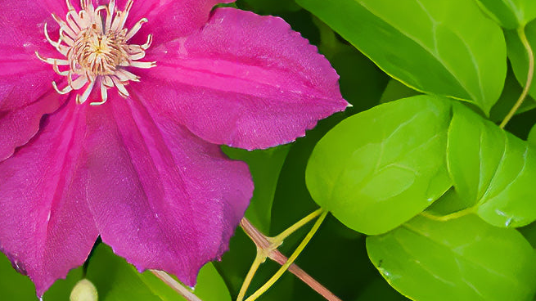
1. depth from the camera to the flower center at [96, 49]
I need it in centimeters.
I'd say 35.2 centimeters.
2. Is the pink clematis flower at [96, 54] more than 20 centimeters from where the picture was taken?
Yes
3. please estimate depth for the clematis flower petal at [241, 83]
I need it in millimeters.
Estimated at 346 millimeters.
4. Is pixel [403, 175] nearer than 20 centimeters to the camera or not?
No
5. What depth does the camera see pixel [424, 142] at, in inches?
About 13.7 inches.
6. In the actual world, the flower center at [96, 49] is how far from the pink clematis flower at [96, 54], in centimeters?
My estimate is 0.1 centimeters.
